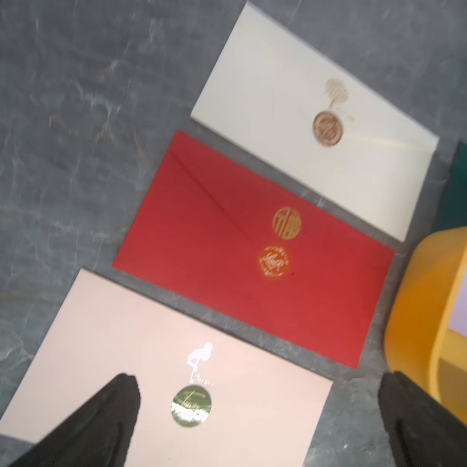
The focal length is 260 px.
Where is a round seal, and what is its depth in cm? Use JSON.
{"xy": [326, 125], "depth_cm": 23.8}
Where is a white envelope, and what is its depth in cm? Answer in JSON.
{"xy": [272, 83], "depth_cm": 22.7}
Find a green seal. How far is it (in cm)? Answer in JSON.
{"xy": [191, 402], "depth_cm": 20.2}
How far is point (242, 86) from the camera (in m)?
0.221
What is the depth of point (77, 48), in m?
0.193
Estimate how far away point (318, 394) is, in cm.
22.7
